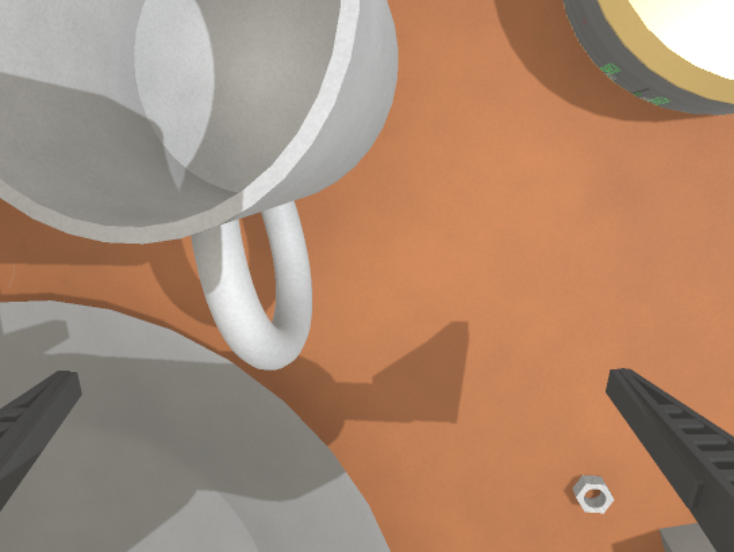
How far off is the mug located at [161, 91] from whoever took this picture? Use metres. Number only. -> 0.17
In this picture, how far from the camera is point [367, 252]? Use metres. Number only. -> 0.18
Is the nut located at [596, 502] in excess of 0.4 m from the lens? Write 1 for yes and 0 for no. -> 0
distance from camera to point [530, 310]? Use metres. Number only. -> 0.17
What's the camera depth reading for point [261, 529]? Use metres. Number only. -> 0.20
